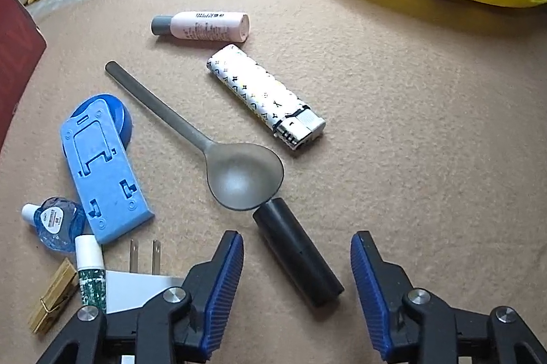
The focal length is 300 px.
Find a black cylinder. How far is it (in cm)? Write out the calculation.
Pixel: (297, 254)
Opposite edges: (261, 203), (329, 303)
Apparent size = √((329 − 261)² + (303 − 203)²) = 121 px
Actual size ≈ 5.3 cm
Distance = focal length × actual size / apparent size = 300 × 5.3 / 121 = 13.1 cm
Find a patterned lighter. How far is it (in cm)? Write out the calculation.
Pixel: (265, 98)
Opposite edges: (251, 111), (279, 81)
Apparent size = √((279 − 251)² + (111 − 81)²) = 41 px
Actual size ≈ 2.3 cm
Distance = focal length × actual size / apparent size = 300 × 2.3 / 41 = 16.8 cm
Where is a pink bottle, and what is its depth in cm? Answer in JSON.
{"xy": [202, 26], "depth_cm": 17.6}
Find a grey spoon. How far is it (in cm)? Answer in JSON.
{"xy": [217, 149], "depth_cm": 14.9}
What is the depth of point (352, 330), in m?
0.12
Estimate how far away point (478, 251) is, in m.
0.14
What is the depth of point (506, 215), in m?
0.14
